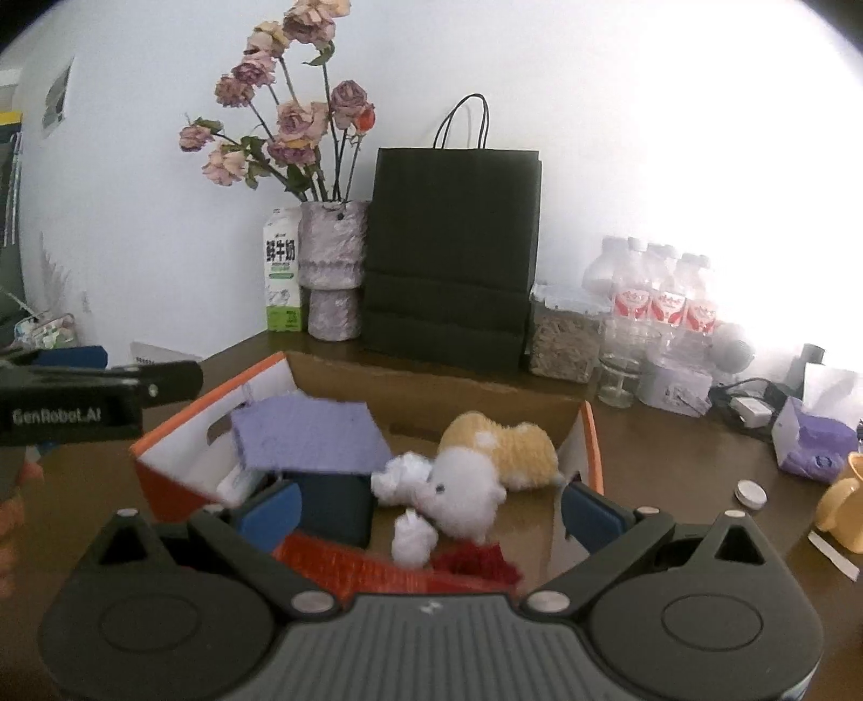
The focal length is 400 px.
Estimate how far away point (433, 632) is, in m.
0.05
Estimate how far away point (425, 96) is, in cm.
56.6
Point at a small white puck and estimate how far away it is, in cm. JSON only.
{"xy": [750, 495], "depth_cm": 32.4}
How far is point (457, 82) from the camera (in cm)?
53.9
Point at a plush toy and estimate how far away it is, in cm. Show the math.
Pixel: (522, 453)
Opposite edges: (451, 422), (562, 476)
Span in the image = √((562 - 451)² + (476 - 422)²) = 123 px
True span ≈ 10.7 cm
Distance from the camera = focal length × true span / span in the image = 400 × 10.7 / 123 = 34.8 cm
